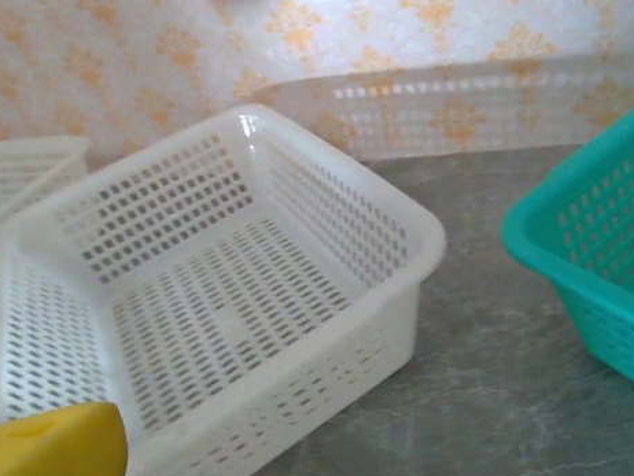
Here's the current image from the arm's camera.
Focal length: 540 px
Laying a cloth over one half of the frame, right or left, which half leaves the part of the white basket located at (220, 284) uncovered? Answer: right
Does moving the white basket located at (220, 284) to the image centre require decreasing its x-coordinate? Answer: no
